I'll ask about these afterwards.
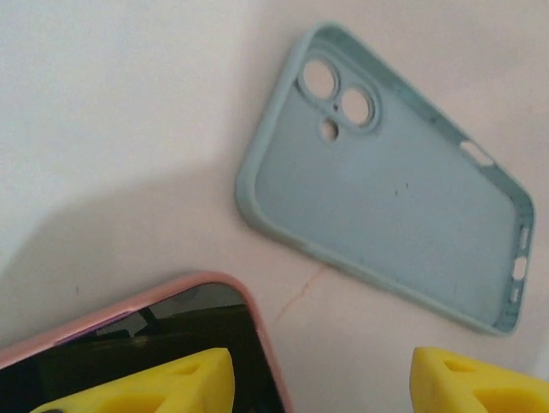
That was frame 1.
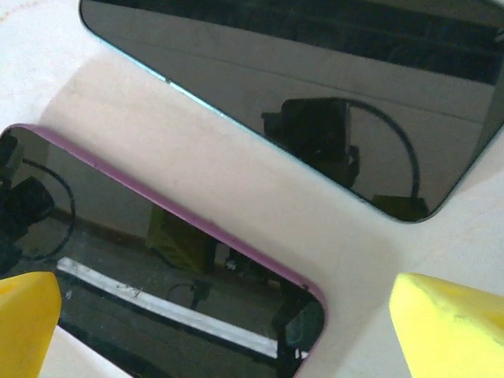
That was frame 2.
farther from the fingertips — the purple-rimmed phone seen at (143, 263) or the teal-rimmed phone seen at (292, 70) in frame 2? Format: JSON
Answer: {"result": "teal-rimmed phone"}
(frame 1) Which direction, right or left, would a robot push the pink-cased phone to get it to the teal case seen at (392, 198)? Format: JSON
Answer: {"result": "right"}
